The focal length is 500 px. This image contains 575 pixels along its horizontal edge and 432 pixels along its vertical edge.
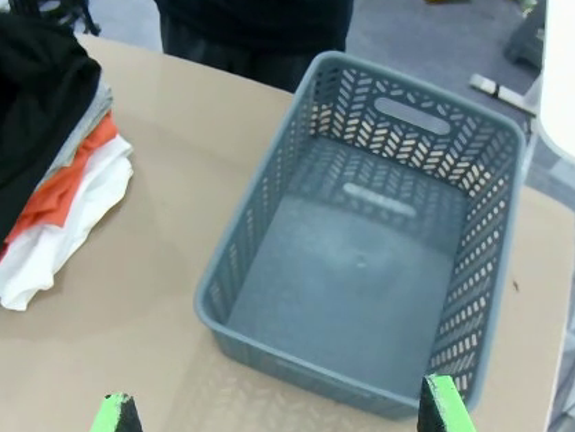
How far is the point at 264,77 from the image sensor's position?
0.841 m

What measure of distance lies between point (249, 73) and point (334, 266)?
1.526 ft

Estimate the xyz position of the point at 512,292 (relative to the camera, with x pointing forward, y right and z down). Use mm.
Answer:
(510, 249, 80)

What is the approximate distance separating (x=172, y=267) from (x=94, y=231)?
3.84 inches

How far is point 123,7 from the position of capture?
197.5 centimetres

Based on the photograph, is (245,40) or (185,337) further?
(245,40)

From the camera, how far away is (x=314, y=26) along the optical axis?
75.2 cm

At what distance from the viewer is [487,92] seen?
1863 millimetres

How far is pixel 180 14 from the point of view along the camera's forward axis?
764 mm

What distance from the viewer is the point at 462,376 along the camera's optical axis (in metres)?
0.363

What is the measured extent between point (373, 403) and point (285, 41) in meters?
0.577

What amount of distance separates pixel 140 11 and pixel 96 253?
70.30 inches

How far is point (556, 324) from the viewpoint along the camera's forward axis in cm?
49.7

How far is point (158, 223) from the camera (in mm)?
517

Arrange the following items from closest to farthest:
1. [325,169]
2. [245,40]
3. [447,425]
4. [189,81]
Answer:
[447,425], [325,169], [189,81], [245,40]

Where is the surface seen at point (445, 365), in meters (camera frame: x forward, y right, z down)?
(0.416, 0.140, 0.131)

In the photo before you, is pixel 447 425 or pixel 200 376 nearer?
pixel 447 425

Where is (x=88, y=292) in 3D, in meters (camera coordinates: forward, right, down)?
(0.474, -0.201, 0.073)

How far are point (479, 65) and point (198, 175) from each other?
5.870 ft

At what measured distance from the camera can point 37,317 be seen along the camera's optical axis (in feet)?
1.496

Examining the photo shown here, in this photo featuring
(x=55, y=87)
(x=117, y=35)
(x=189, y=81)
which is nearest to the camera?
(x=55, y=87)

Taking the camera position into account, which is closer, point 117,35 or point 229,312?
point 229,312

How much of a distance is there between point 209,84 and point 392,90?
0.242 metres
